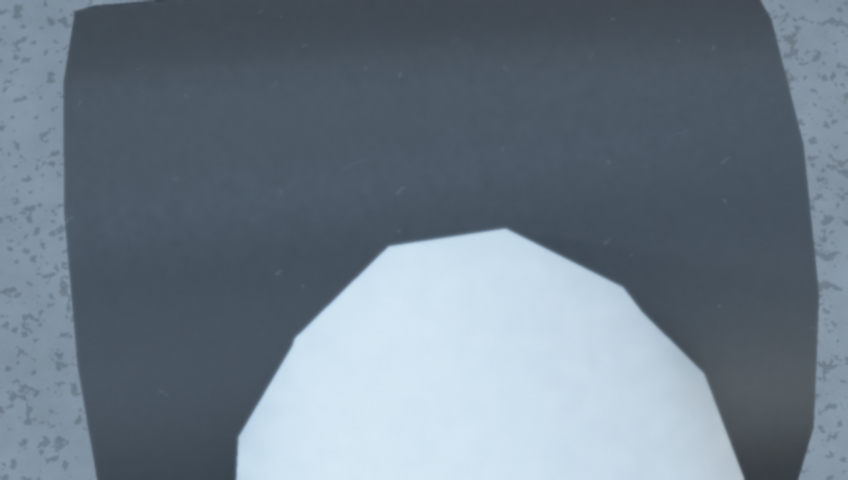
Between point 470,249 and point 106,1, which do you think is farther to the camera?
point 106,1

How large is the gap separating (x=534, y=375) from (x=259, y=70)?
2.79 inches

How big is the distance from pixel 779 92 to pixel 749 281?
32mm

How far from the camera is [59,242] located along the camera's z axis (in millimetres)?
810

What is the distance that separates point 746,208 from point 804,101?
62.0cm

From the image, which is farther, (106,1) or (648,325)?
(106,1)

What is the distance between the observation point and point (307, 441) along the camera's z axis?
23.7cm

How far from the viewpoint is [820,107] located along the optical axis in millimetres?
850

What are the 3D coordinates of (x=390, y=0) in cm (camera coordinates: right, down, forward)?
(-0.6, -4.2, 27.8)

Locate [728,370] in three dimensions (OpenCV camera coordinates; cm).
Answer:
(4.9, 2.1, 25.9)

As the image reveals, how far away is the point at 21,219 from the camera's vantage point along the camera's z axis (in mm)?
816

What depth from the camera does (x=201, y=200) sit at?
25.0 centimetres

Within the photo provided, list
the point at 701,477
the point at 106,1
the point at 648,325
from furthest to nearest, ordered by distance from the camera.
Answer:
the point at 106,1 → the point at 648,325 → the point at 701,477

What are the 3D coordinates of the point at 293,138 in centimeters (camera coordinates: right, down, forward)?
(-2.1, -1.6, 25.5)

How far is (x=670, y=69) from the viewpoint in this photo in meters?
0.262

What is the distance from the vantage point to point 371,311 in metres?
0.245

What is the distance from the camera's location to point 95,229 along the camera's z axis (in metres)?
0.249

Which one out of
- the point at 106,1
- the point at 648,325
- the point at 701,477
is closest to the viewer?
the point at 701,477

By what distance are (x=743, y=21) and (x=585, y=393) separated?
75 mm

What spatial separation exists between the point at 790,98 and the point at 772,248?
25mm

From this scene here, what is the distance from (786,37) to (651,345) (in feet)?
2.157

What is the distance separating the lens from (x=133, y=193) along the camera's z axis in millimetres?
251

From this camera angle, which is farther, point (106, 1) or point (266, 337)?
point (106, 1)
